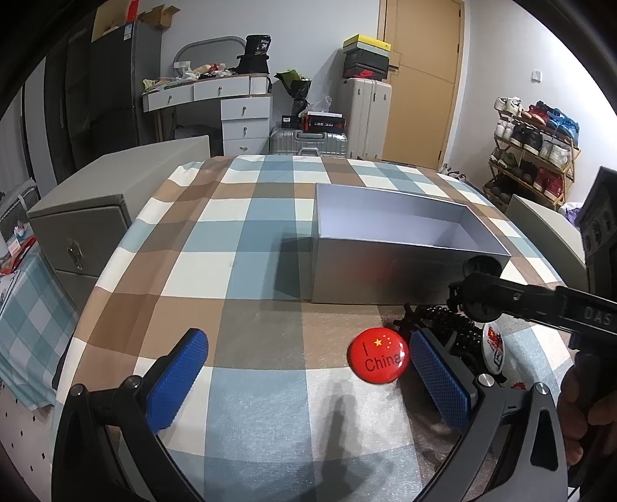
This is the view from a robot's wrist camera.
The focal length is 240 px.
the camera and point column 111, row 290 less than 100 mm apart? No.
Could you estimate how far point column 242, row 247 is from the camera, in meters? 0.241 m.
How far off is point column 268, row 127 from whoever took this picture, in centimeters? 142.3 cm.
